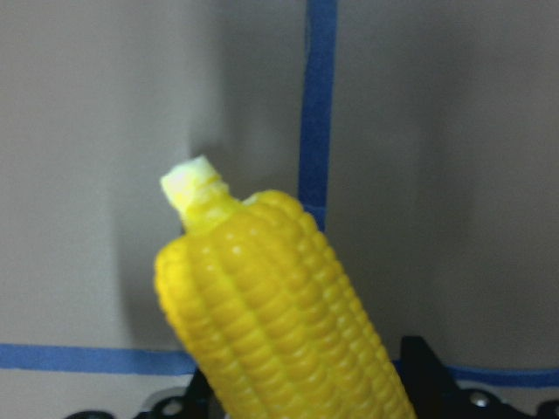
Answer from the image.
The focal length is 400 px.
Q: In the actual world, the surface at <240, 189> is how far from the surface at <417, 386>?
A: 0.092 metres.
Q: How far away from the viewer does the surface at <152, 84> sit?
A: 0.145 metres.
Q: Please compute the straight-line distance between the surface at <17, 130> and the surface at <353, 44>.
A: 0.126 metres.
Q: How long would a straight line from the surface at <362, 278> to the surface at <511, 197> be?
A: 0.063 metres.
